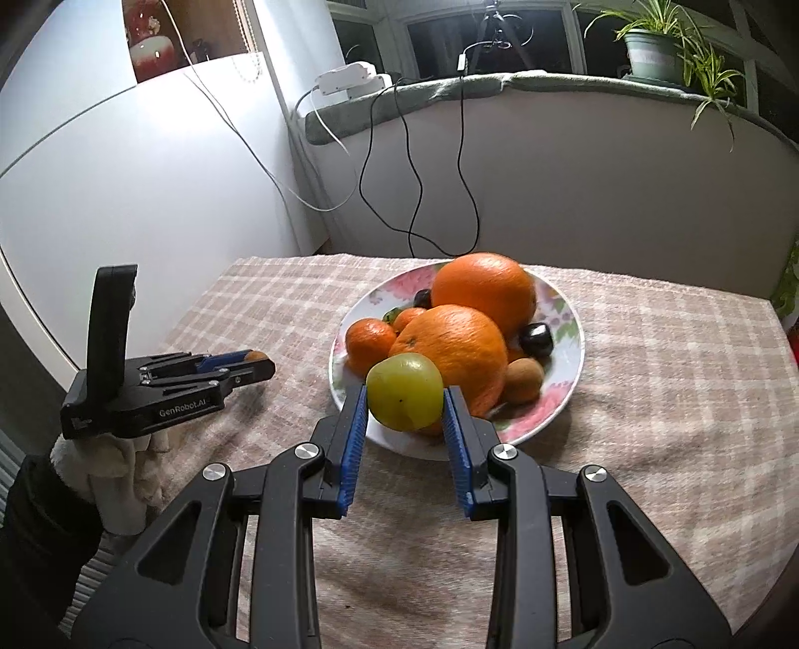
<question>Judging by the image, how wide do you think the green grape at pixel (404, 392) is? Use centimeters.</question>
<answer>2.9 cm, roughly.</answer>
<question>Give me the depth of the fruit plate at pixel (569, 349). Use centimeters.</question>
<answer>I'd say 17.6 cm.</answer>
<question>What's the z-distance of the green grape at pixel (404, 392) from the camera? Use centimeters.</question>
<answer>That's 10.9 cm.</answer>
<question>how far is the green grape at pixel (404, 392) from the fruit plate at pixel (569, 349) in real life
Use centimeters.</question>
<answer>It's about 12.6 cm.</answer>
